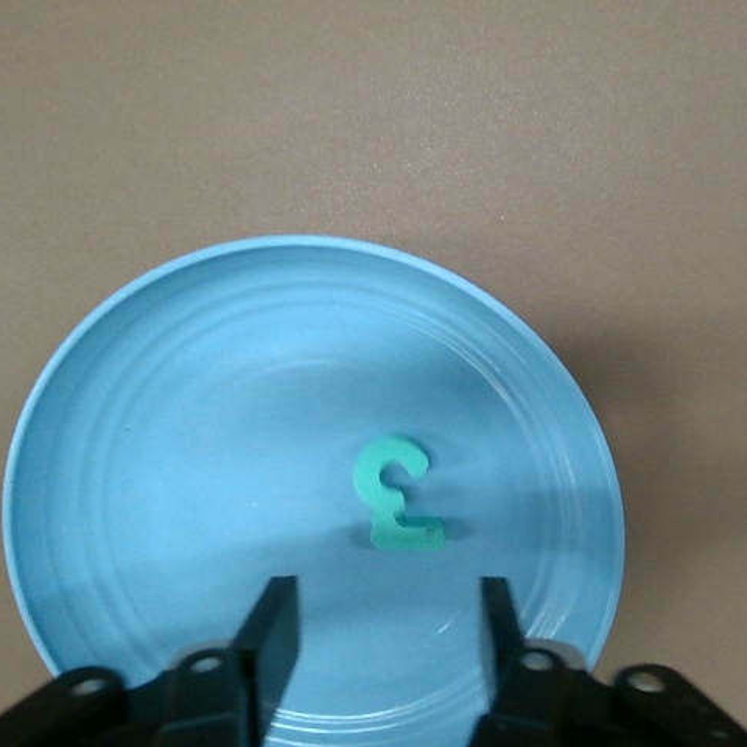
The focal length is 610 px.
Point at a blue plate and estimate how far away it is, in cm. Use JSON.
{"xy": [193, 431], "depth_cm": 20.7}
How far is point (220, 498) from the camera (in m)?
0.211
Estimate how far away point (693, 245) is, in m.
0.195
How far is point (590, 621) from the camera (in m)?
0.195
